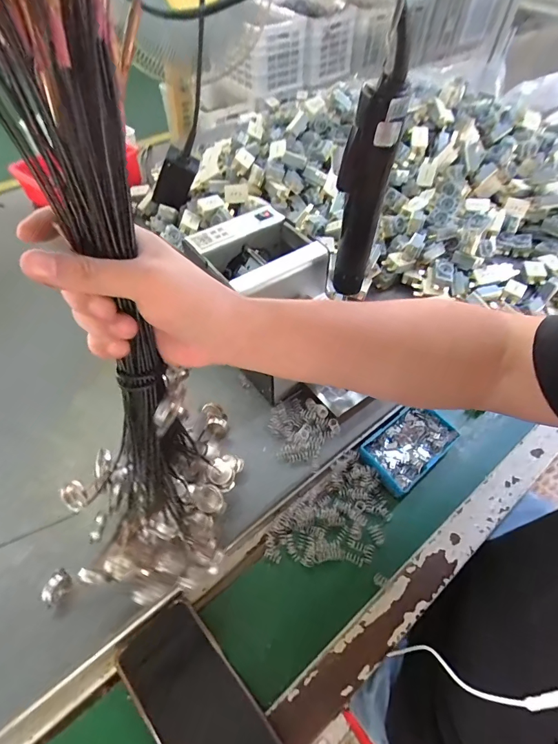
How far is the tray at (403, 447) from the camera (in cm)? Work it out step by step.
Edge pixels: (379, 478), (440, 416)
Physical size across the line of sight ≈ 10.5 cm
Size in the image = √((440 - 379)² + (478 - 416)²) = 87 px
Focal length ≈ 380 px
Distance from the camera = focal length · physical size / size in the image = 380 · 10.5 / 87 = 45.9 cm
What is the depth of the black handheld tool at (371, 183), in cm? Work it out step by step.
Edge pixels: (389, 84), (335, 292)
Physical size across the line of sight ≈ 19.9 cm
Size in the image = √((389 - 335)² + (292 - 84)²) = 215 px
Distance from the camera = focal length · physical size / size in the image = 380 · 19.9 / 215 = 35.2 cm
